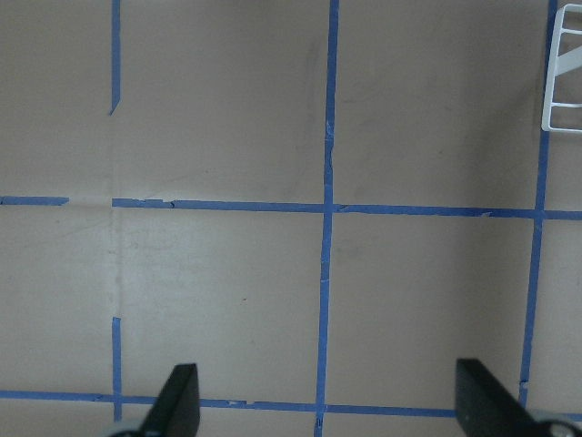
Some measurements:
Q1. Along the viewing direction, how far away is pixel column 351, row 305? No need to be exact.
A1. around 49 centimeters

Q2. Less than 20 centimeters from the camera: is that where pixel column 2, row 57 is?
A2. no

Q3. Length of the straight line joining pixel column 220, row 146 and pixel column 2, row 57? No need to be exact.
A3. around 27 centimeters

